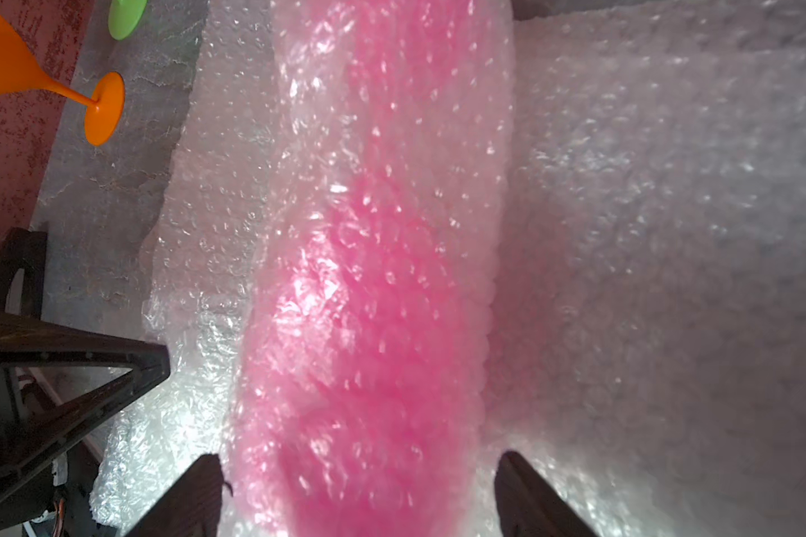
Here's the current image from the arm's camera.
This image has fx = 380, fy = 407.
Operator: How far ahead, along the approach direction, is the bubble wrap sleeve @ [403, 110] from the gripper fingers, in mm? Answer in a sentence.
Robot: The forward offset of the bubble wrap sleeve @ [403, 110] from the gripper's fingertips along the tool axis is 46 mm.
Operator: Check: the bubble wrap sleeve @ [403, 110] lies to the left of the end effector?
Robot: no
